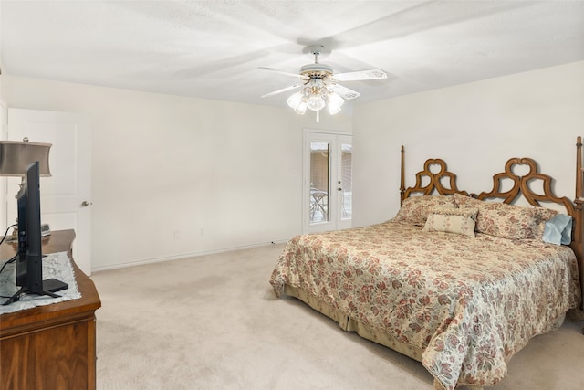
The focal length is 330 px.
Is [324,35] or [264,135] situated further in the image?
[264,135]

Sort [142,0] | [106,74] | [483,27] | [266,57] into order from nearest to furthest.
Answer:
1. [142,0]
2. [483,27]
3. [266,57]
4. [106,74]

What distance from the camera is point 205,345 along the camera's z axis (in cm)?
243

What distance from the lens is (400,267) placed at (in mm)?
2303

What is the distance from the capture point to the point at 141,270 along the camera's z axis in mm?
4180

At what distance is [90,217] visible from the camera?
12.9ft

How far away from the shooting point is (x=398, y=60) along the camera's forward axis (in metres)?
3.13

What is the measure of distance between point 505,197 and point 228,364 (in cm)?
324

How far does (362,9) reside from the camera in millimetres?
2109

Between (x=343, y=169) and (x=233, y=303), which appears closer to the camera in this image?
(x=233, y=303)

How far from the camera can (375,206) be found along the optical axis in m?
5.08

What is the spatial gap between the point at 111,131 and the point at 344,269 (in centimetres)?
339

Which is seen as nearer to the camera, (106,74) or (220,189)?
(106,74)

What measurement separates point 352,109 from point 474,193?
2484 millimetres

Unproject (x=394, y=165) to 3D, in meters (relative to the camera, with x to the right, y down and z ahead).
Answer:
(1.48, -0.42, 4.80)

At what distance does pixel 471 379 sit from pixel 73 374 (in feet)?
6.17

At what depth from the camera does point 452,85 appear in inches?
159

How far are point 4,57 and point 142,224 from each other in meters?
2.26

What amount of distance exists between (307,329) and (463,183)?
2.64m

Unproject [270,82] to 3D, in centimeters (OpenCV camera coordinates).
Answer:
(-25, -132, 390)

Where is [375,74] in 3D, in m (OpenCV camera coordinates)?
(0.63, -0.91, 2.50)

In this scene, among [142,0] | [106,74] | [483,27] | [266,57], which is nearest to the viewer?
[142,0]

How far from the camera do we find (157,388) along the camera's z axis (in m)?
1.96
